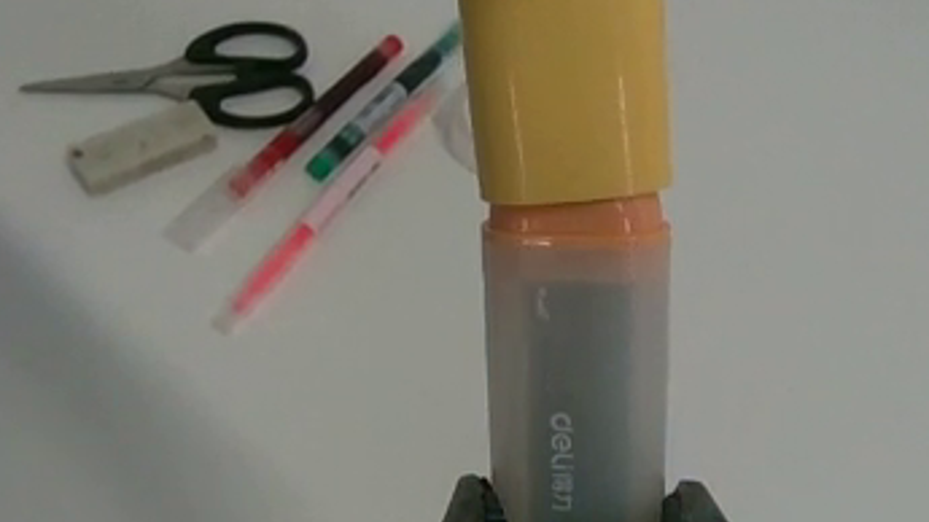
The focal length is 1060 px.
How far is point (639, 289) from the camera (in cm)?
12.2
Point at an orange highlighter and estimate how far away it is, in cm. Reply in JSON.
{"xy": [558, 6], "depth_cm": 11.4}
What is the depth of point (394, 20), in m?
0.490
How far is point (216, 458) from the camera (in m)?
0.369
